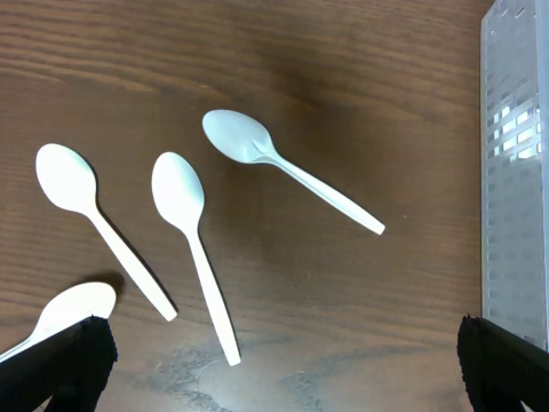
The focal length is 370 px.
distance camera to point (468, 55): 321mm
depth at point (271, 261): 284mm
Distance (point (431, 203), point (321, 329)): 133mm
point (321, 329) depth value: 278mm
depth to point (96, 379): 90mm
point (373, 278) camera depth: 285mm
depth reading for point (431, 203): 297mm
measured depth of point (241, 142): 295mm
